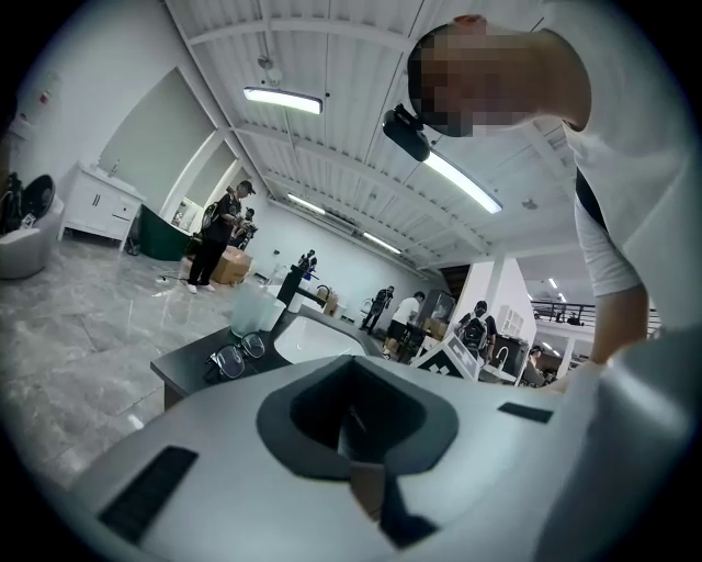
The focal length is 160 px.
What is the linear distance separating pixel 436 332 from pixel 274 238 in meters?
4.949

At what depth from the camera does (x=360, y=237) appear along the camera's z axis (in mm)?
4690

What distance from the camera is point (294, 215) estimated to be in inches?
185.16

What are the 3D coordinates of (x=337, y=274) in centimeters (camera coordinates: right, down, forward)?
(-34.8, -8.4, 475.5)

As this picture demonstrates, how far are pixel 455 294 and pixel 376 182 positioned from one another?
372.4 centimetres

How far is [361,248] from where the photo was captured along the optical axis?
476.5 cm

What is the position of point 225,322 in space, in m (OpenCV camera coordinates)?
(-1.441, 0.517, 1.631)

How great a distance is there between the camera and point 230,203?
71.37 inches

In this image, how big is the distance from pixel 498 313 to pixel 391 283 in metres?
2.877

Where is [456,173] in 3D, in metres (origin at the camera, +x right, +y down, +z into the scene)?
(1.181, -1.143, 1.455)

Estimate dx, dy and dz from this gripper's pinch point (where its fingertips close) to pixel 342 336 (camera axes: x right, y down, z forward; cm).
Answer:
(-3.8, 21.4, 61.9)

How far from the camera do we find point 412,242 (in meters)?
4.264

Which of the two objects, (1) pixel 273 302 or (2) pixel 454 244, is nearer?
(1) pixel 273 302

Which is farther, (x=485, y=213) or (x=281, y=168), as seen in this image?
(x=281, y=168)

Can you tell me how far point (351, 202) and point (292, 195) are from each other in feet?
5.624

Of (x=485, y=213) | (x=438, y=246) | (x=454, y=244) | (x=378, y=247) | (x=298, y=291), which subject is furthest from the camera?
(x=378, y=247)

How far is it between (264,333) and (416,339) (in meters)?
3.460

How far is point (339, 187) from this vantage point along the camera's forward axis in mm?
3454

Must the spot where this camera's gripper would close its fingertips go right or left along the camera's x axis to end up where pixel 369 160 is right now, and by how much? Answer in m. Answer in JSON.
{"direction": "right", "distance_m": 0.309}

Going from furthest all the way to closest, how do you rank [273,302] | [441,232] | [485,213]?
[441,232]
[485,213]
[273,302]

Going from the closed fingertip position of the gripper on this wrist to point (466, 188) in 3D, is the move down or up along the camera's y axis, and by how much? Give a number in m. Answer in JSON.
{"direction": "up", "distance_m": 1.097}

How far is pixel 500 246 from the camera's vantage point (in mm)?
2371

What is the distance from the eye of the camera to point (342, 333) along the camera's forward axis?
757 millimetres

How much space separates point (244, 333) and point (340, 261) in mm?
4501

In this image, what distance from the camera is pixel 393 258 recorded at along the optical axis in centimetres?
468.1

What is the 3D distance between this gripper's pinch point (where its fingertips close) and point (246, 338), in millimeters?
263

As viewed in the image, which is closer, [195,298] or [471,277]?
[195,298]
